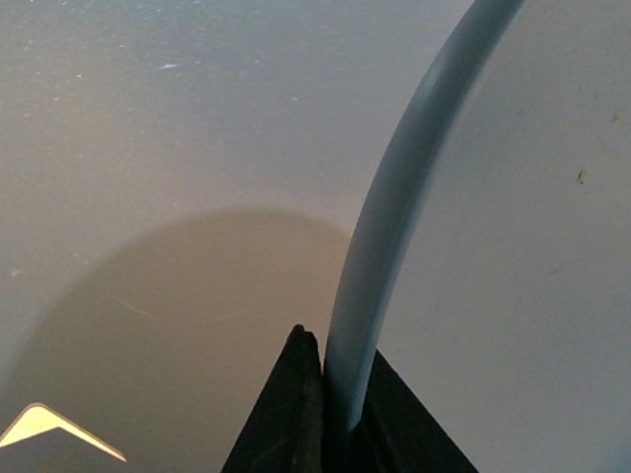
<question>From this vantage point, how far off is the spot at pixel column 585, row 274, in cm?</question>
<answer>The spot at pixel column 585, row 274 appears at a camera distance of 15.4 cm.</answer>
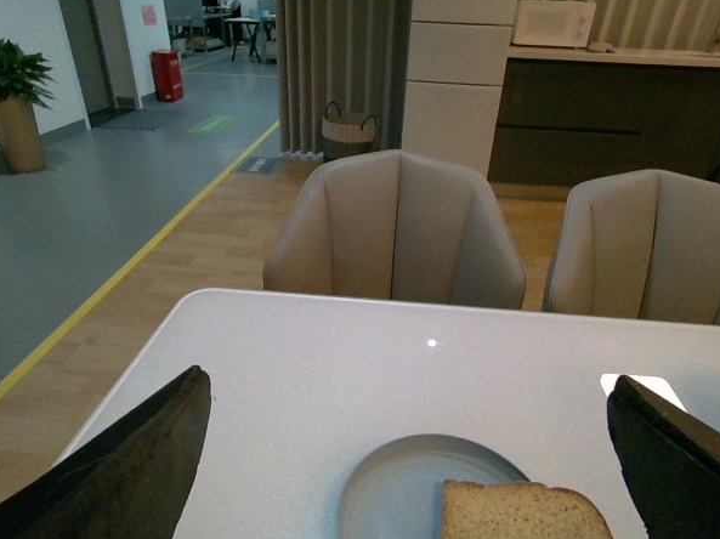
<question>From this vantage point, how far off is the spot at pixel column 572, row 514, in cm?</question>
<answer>The spot at pixel column 572, row 514 appears at a camera distance of 39.9 cm.</answer>
